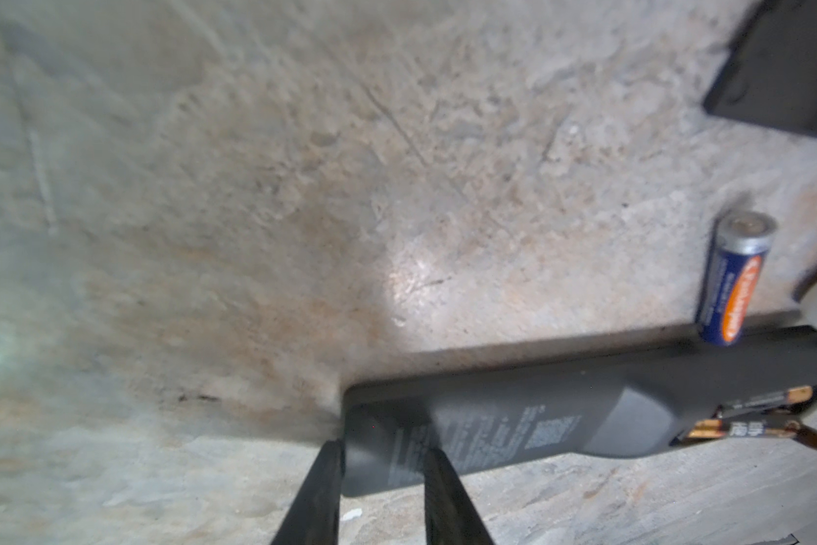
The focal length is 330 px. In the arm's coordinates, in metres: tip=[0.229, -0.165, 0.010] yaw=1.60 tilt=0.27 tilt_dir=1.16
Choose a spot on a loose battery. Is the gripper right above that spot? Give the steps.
Loose battery: at (736, 278)
Going straight down, the gripper lands at: (373, 459)
Offset right in the image ~ 0.097 m
Offset up in the image ~ 0.045 m
Image right, in the arm's axes = (cos(yaw), sin(yaw)) = (cos(1.60), sin(1.60)) = (-0.029, 1.000)
Image up, in the arm's axes = (-sin(yaw), cos(yaw)) = (-1.000, -0.029)
Move = offset right * image right + offset up * image up = 0.097 * (-0.029, 1.000) + 0.045 * (-1.000, -0.029) = (-0.048, 0.096) m
New position = tip + move = (0.229, -0.165) + (-0.048, 0.096) = (0.181, -0.069) m
Distance to move = sqrt((-0.048)**2 + 0.096**2) = 0.107 m
Lined up (within 0.02 m)? 0.107 >= 0.02, so no
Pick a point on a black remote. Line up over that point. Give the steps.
Black remote: at (507, 430)
Going straight down, the gripper lands at: (373, 459)
Offset right in the image ~ 0.038 m
Offset up in the image ~ 0.006 m
Image right, in the arm's axes = (cos(yaw), sin(yaw)) = (cos(1.60), sin(1.60)) = (-0.029, 1.000)
Image up, in the arm's axes = (-sin(yaw), cos(yaw)) = (-1.000, -0.029)
Move = offset right * image right + offset up * image up = 0.038 * (-0.029, 1.000) + 0.006 * (-1.000, -0.029) = (-0.007, 0.038) m
New position = tip + move = (0.229, -0.165) + (-0.007, 0.038) = (0.222, -0.127) m
Distance to move = sqrt((-0.007)**2 + 0.038**2) = 0.039 m
Lined up to begin with (within 0.02 m)? 0.039 >= 0.02, so no
